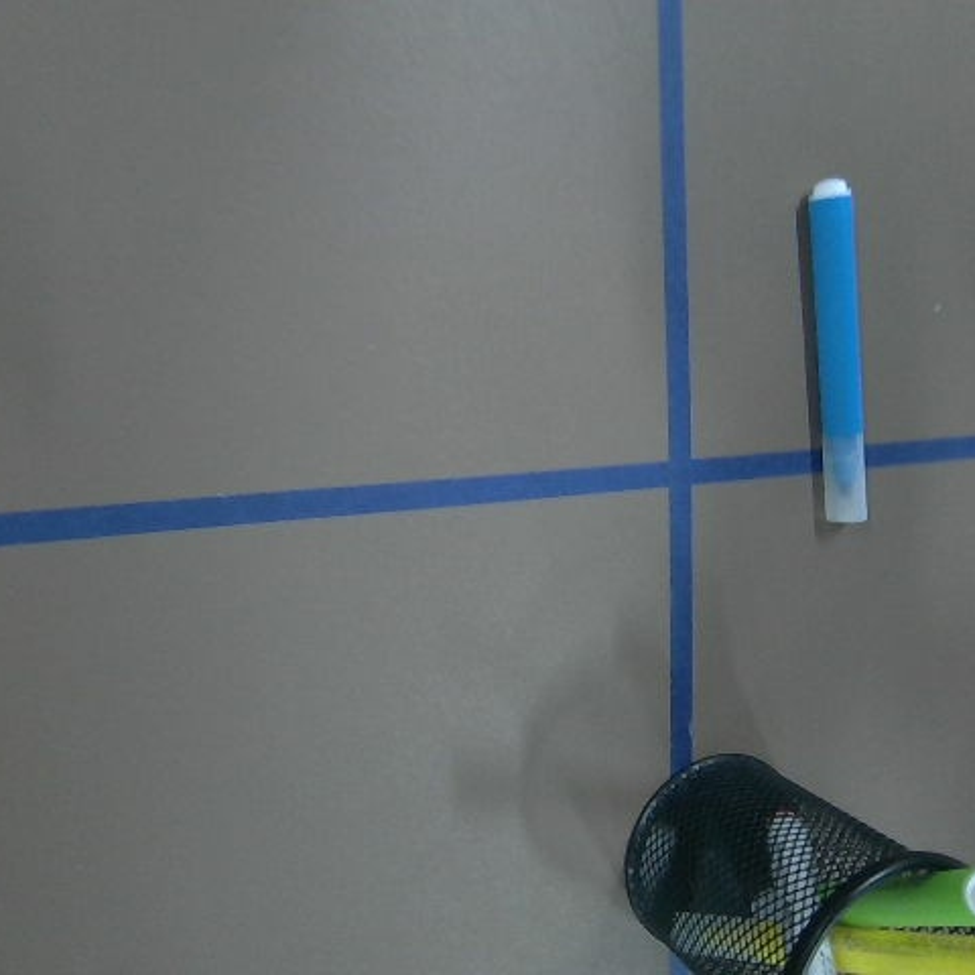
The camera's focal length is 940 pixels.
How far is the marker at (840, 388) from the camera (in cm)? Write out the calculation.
True size ≈ 13.2 cm
Edge pixels: (829, 179), (848, 522)
Apparent size = √((848 - 829)² + (522 - 179)²) = 344 px
Depth = focal length × true size / apparent size = 940 × 13.2 / 344 = 36.1 cm
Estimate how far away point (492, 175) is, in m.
0.323
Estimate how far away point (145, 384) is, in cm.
29.4
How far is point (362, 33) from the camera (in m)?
0.304
